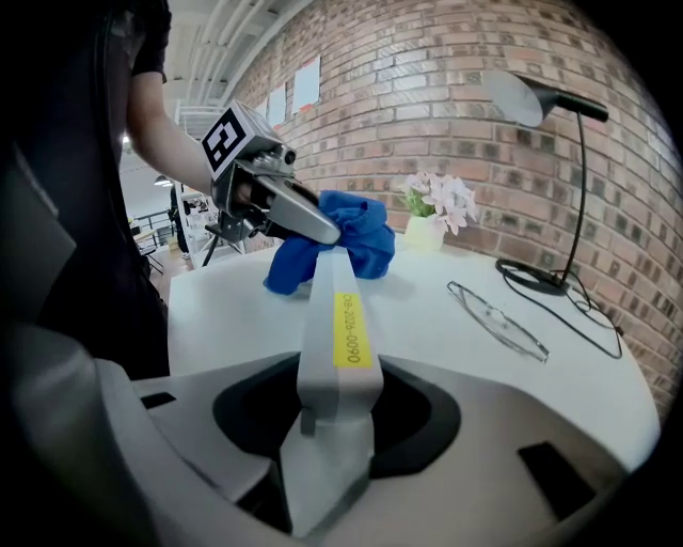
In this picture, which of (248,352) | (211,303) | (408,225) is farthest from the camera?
(408,225)

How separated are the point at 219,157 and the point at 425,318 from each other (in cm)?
26.7

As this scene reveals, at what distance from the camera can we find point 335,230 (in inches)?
6.10

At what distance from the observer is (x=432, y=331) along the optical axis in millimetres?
139

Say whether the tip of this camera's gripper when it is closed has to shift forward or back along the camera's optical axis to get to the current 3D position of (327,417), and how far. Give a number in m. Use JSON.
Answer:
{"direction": "back", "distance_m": 0.038}

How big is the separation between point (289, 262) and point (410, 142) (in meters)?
0.534

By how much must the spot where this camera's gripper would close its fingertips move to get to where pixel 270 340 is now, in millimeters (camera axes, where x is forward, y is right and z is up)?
(21, -54, -7)

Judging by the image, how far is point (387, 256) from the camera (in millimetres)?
183

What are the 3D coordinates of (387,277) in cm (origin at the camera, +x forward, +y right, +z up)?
(23.9, 7.3, -0.9)

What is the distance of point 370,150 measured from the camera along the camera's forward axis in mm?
493

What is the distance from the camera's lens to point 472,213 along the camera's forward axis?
297 mm

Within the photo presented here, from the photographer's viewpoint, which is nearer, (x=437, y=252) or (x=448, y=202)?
(x=448, y=202)

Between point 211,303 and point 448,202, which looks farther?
point 448,202

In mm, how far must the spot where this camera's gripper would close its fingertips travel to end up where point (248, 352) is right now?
71

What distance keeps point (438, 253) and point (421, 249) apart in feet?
0.141

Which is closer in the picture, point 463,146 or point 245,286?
point 245,286

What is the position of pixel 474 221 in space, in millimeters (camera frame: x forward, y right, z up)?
(365, 378, 139)

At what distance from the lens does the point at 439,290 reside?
0.207 metres

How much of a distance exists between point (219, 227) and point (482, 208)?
1.909 ft

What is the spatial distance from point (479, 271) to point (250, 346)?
39.2 centimetres

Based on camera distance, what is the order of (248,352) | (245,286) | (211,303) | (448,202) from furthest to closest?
1. (448,202)
2. (245,286)
3. (211,303)
4. (248,352)

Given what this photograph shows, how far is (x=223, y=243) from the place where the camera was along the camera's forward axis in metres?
2.294

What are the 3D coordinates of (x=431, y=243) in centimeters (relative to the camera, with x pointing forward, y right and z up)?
(35.9, 22.3, 6.8)

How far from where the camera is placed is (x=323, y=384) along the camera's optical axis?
59 mm

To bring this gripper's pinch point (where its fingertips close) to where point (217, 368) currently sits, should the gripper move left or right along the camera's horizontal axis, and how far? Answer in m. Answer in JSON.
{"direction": "left", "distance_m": 0.088}

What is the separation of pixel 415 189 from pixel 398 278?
27.0 cm

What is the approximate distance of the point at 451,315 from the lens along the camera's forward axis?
158 mm
